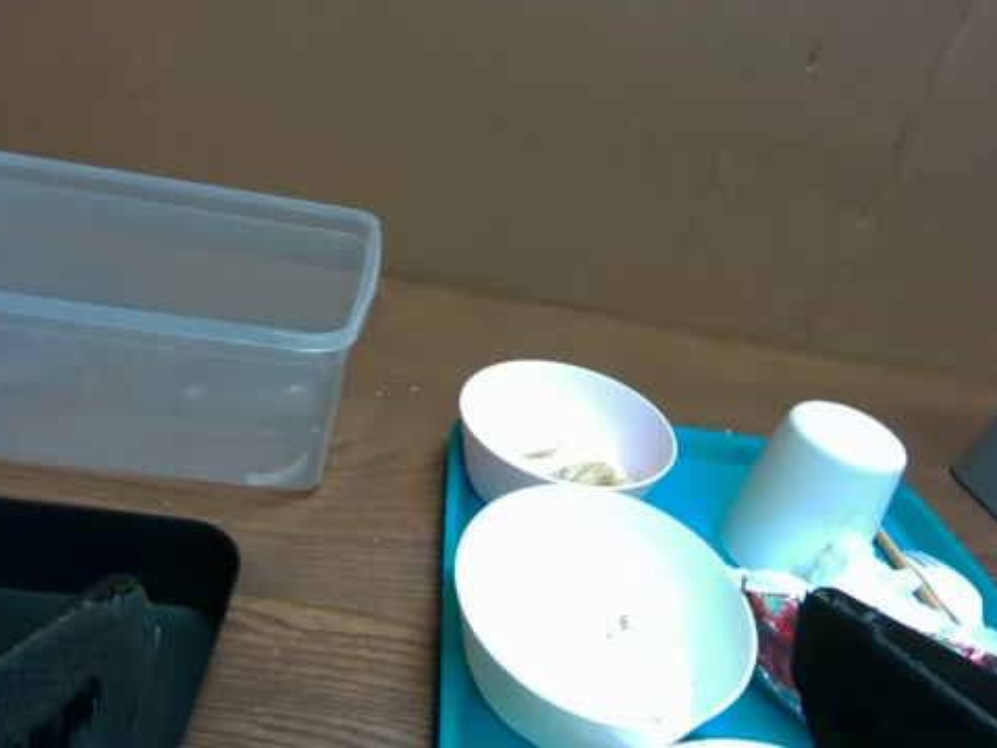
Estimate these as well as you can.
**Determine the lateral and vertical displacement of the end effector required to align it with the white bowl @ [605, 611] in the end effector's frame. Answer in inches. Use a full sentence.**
Aligning the claw with the white bowl @ [605, 611] in the gripper's own frame takes 2.3 inches right and 6.2 inches down.

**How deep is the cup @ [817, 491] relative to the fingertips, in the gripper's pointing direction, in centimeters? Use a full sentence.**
The forward offset of the cup @ [817, 491] from the gripper's fingertips along the approach axis is 19.8 centimeters.

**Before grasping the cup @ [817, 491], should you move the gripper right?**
yes

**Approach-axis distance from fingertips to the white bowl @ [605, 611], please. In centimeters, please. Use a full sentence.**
In the gripper's forward direction, the gap from the tips to the white bowl @ [605, 611] measures 15.6 centimeters.

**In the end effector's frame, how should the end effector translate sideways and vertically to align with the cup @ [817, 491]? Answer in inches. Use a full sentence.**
To line the gripper up with the cup @ [817, 491] in its own frame, it should move 6.5 inches right and 4.8 inches down.

